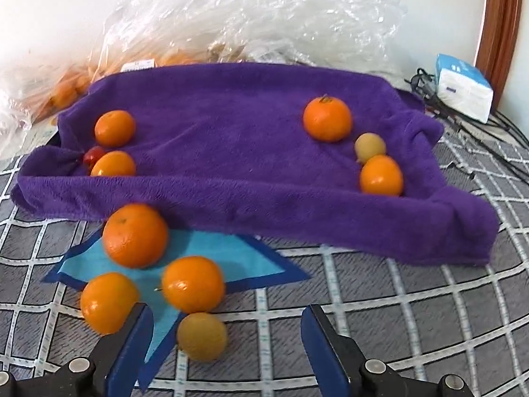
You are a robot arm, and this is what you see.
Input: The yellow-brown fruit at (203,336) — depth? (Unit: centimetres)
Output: Looks like 12.8 cm.
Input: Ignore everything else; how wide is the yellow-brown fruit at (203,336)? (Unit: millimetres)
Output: roughly 25 mm
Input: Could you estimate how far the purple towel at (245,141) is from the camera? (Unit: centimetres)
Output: The camera is 23.6 cm from the purple towel at (245,141).
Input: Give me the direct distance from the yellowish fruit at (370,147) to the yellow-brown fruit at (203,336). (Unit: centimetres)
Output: I get 18.0 cm.
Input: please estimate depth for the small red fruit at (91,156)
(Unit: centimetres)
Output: Roughly 21.7 cm.
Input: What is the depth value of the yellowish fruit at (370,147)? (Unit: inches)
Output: About 7.7 in from the camera.
